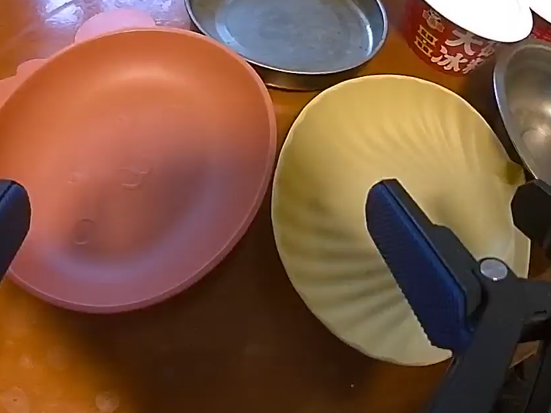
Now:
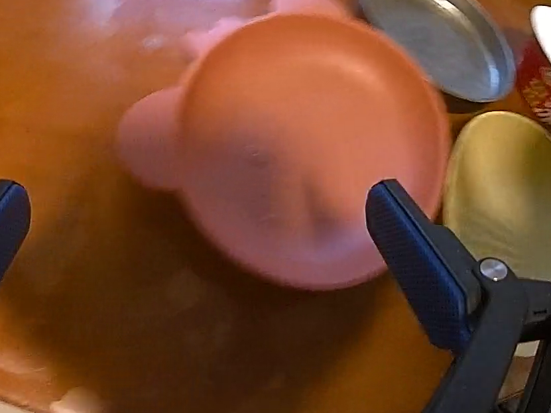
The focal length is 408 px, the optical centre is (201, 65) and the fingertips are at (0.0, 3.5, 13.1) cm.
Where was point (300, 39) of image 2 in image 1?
[106, 60]
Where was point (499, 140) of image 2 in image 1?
[367, 108]
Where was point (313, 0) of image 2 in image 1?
[115, 18]
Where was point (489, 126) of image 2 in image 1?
[344, 96]
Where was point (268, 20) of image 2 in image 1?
[67, 51]
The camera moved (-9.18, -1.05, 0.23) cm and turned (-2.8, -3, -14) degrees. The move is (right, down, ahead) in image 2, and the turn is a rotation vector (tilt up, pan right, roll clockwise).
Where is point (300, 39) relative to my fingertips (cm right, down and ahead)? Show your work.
Match in image 1: (106, 60)
Lens distortion: small
Corrected for the turn = (106, 60) rotated by (2.8, 3, 14) degrees = (134, 20)
Parallax in x = 134 − 300 = -166 px
Pixels from centre = 134 − 201 = -67 px
Depth = (focal length × move right − pixels from centre × move ahead) / parallax = (408 × (-9.18) − (-67) × 0.23) / (-166) = (-3745.44 − (-15.41)) / (-166) = -3730.03 / (-166) = 22.5 cm
Right of the camera = (x − centre x) × depth / focal length = (300 − 201) × 22.5 / 408 = 5.5 cm
Down from the camera = (y − centre y) × depth / focal length = (39 − 65) × 22.5 / 408 = -1.4 cm
From the fingertips = (right, down, depth) − fingertips = (5.5, -1.4, 22.5) − (0.0, 3.5, 13.1) = (5.5, -4.9, 9.4) cm
Between the fingers? no
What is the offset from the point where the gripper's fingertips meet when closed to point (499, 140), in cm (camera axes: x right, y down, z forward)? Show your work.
Match in image 1: (367, 108)
Lens distortion: too large to triangulate
Depth by eye ≈ 20.0 cm
Right of the camera ≈ 18.4 cm
Down from the camera ≈ 4.6 cm
From the fingertips = (right, down, depth) − fingertips = (18.4, 4.6, 20.0) − (0.0, 3.5, 13.1) = (18.4, 1.1, 6.9) cm
Between the fingers? no
